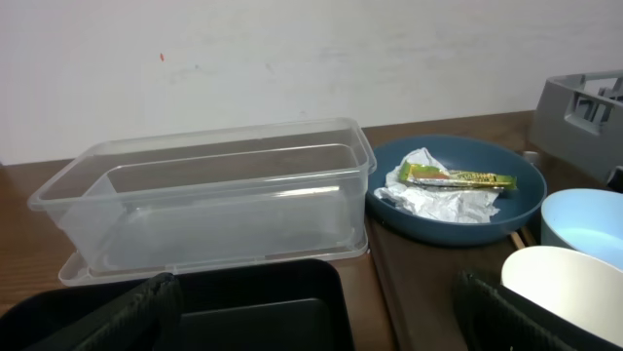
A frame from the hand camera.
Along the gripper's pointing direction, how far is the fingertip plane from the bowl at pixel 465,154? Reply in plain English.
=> Close to 33.4 centimetres.
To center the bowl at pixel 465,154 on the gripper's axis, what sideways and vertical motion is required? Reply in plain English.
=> The gripper should go 21.0 centimetres to the right and 9.3 centimetres down.
